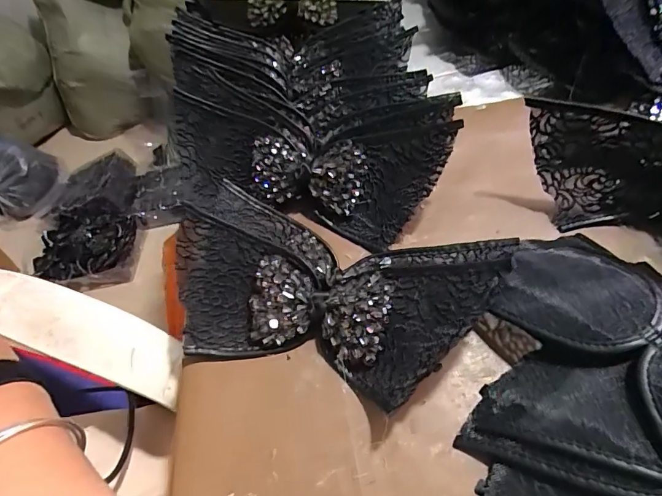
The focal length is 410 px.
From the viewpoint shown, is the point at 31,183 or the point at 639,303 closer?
the point at 639,303

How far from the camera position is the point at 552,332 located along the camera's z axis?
222 millimetres

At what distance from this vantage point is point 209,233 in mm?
279

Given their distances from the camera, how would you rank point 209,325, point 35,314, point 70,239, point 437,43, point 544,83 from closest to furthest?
1. point 209,325
2. point 35,314
3. point 544,83
4. point 437,43
5. point 70,239

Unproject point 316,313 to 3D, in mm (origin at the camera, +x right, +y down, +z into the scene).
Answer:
(-9, 41, 258)

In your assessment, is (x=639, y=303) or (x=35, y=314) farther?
(x=35, y=314)

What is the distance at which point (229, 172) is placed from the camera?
1.085 ft

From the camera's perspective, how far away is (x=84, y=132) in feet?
4.973

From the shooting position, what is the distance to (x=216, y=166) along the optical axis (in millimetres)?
334

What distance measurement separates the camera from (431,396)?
0.240 meters

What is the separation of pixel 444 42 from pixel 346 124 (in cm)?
21.1

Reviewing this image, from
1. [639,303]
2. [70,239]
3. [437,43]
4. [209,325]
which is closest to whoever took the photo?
[639,303]

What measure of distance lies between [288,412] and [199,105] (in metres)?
0.237

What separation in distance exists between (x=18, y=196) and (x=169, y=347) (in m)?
1.247

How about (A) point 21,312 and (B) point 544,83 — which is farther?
(B) point 544,83

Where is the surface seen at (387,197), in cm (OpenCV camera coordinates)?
(4.2, -3.7, 30.4)

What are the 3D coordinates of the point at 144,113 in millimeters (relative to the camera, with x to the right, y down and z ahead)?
(-646, -467, 1432)

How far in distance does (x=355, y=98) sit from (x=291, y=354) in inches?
8.68

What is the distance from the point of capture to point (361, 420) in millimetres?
237

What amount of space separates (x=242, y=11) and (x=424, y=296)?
13.63 inches

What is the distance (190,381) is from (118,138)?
59.23 inches

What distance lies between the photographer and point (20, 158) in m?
1.286

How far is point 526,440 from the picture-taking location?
0.209 m
